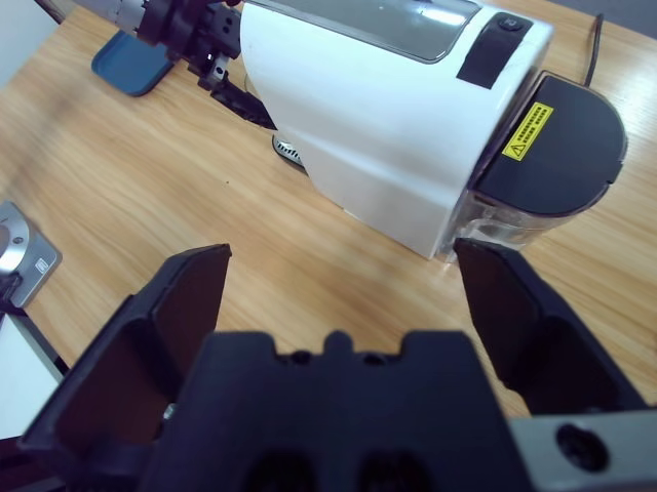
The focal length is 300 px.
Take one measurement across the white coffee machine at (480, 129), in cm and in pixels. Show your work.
True size ≈ 26.0 cm
Opposite edges: (277, 129), (623, 129)
Apparent size = 623 - 277 = 346 px
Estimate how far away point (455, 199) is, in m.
0.211
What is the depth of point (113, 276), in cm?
42.8
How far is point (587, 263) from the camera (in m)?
0.327
